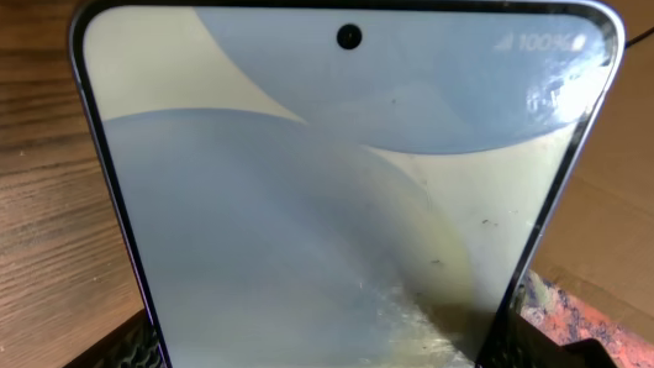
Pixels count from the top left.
the point at (70, 217) vs the point at (481, 217) closest:
the point at (481, 217)
the point at (326, 293) vs the point at (194, 125) closest:
the point at (194, 125)
distance the point at (304, 163) to the point at (70, 217):
5.3 inches
viewer distance to the point at (302, 124):
2.4 inches
the point at (468, 288) observed depth:
3.2 inches
the point at (304, 163) depth (from camera):
2.6 inches
spatial distance the point at (194, 125) to the point at (326, 293):
1.7 inches
